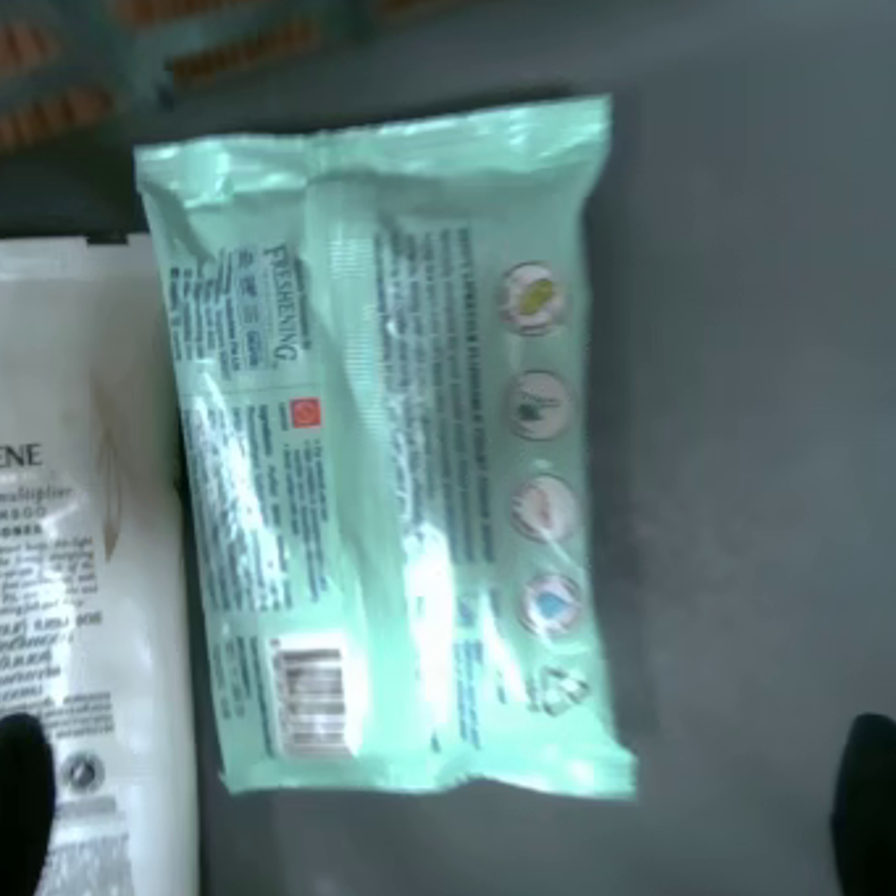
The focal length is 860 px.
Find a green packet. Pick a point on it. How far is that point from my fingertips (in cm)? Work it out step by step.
Where the fingertips would meet: pixel (420, 763), depth ≈ 9.5 cm
Green packet: pixel (377, 279), depth ≈ 15.3 cm
Ahead = object depth − fingertip depth = 15.3 − 9.5 = 5.8 cm
Right of the fingertips ≈ -0.8 cm
Down from the fingertips ≈ -6.6 cm
Straight-line distance = √(ahead² + right² + down²) = √(5.8² + (-0.8)² + (-6.6)²) = 8.8 cm
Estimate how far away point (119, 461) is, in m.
0.163
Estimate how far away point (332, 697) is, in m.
0.169
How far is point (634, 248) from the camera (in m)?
0.172
